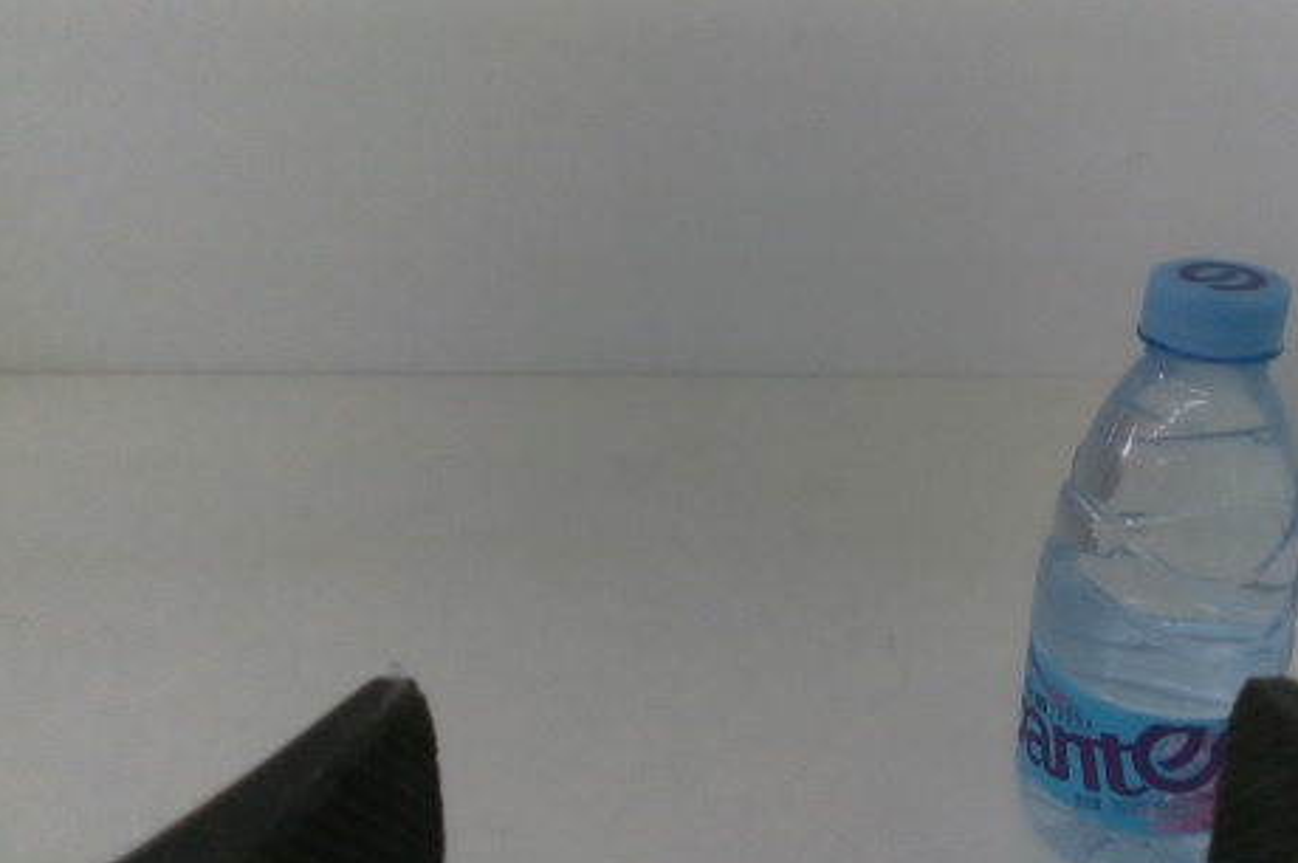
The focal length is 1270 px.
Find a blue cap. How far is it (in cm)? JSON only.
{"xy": [1217, 303], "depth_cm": 27.5}
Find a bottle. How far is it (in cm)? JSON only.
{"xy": [1166, 599], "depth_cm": 29.9}
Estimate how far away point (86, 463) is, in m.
0.551
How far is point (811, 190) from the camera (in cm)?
60.3
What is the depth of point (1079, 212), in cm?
60.5
